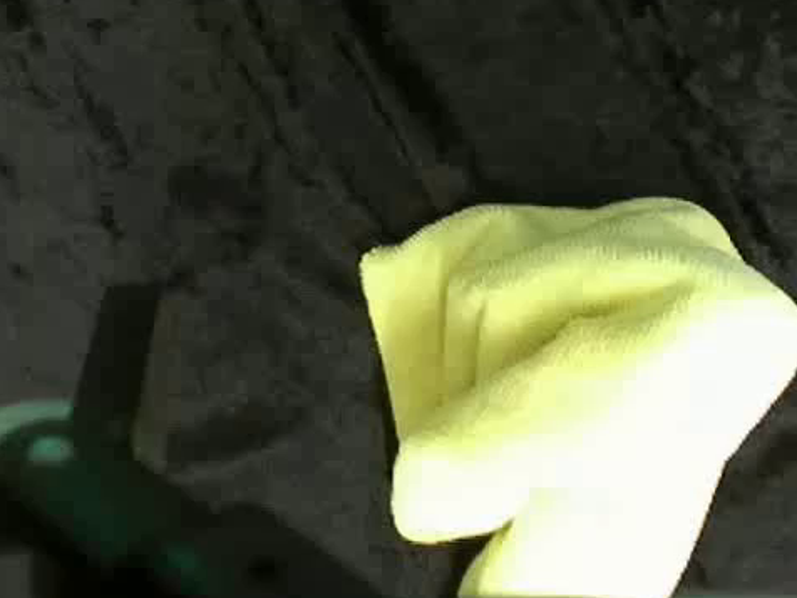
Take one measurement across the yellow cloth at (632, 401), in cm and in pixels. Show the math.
Physical span ≈ 11.2 cm
Edges: (394, 412), (776, 396)
Span in the image = sqrt((776 - 394)^2 + (412 - 396)^2) = 382 px
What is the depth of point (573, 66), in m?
0.393
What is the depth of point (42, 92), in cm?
38.5
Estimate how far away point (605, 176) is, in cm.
40.2
